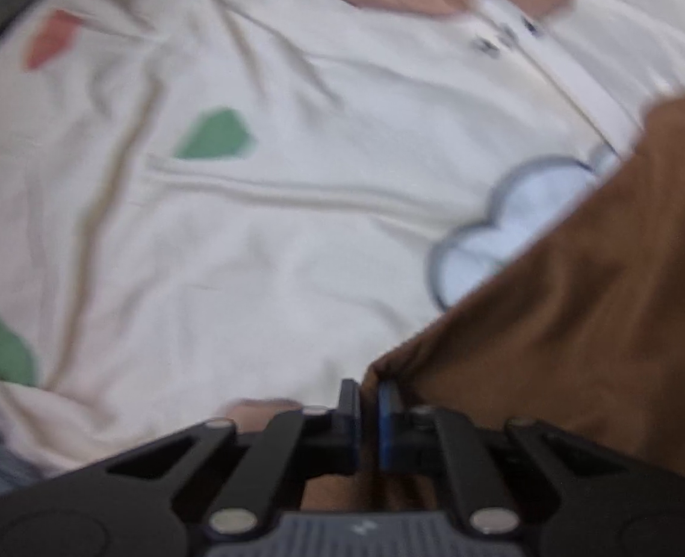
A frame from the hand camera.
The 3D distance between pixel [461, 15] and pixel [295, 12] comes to 5 in.
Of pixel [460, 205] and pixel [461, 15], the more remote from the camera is pixel [461, 15].
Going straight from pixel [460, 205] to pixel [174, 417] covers 7 in.
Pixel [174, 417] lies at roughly 8 in from the camera.
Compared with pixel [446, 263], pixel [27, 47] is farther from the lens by 4 in.
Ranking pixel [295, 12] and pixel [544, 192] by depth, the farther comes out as pixel [295, 12].
